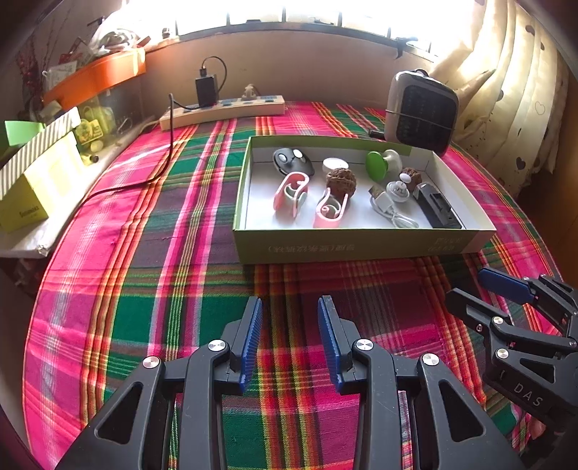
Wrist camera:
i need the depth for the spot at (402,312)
138 mm
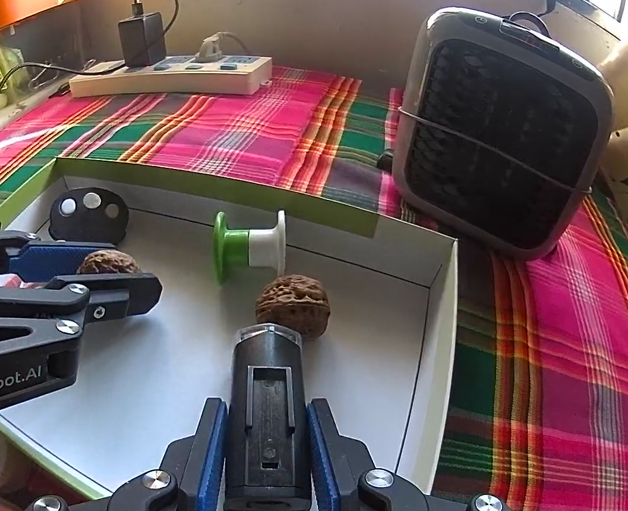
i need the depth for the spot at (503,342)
167 mm
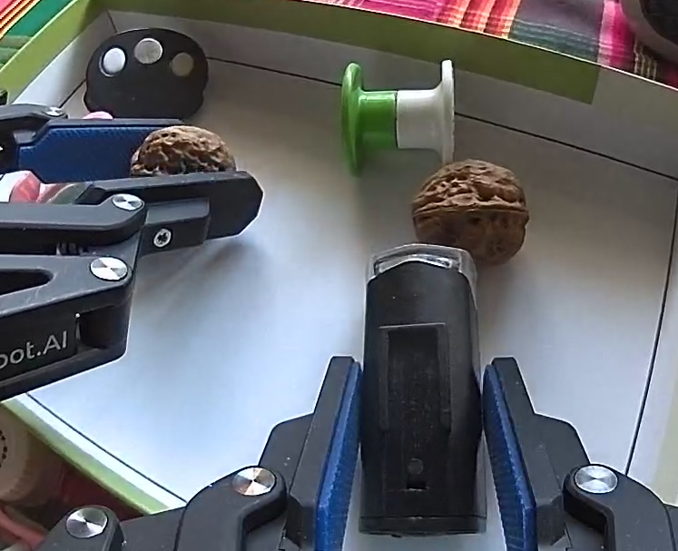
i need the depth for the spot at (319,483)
82 mm
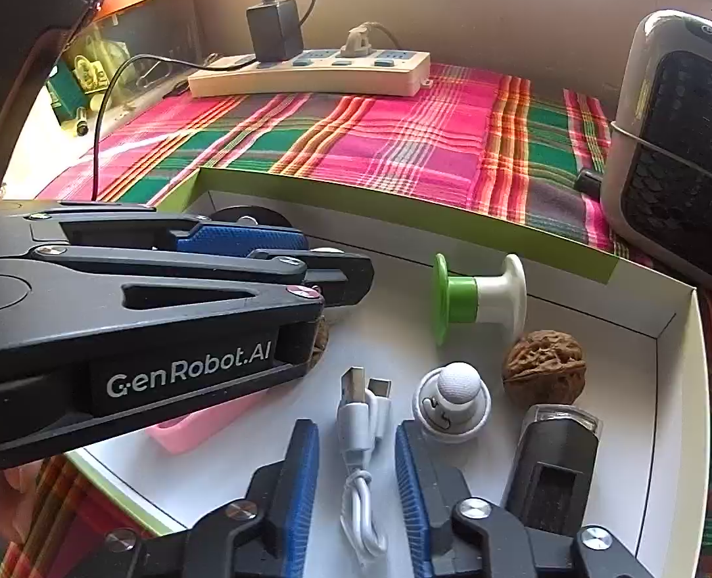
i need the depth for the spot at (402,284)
173 mm
